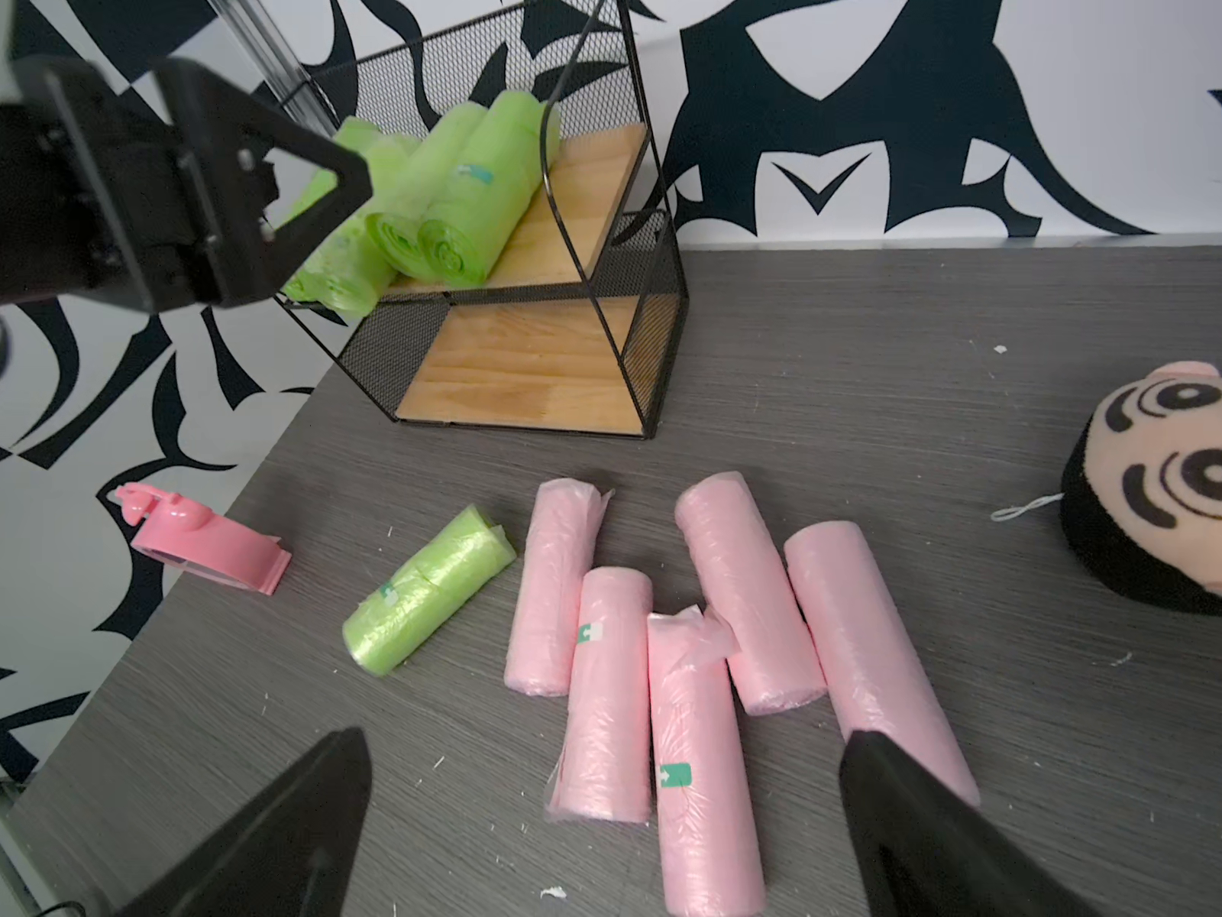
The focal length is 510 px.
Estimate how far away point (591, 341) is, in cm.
50.7
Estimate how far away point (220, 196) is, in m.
0.165
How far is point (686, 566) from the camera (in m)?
0.377
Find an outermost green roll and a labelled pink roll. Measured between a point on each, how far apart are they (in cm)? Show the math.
Outermost green roll: pixel (399, 616), depth: about 38.4 cm
Labelled pink roll: pixel (882, 695), depth: about 26.0 cm
Offset in the image plane: about 29.7 cm
Depth offset = 38.4 - 26.0 = 12.4 cm
Straight-line distance = sqrt(offset in the image plane^2 + depth offset^2) = sqrt(29.7^2 + 12.4^2) = 32.2 cm
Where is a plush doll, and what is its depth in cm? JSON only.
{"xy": [1218, 475], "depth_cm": 22.2}
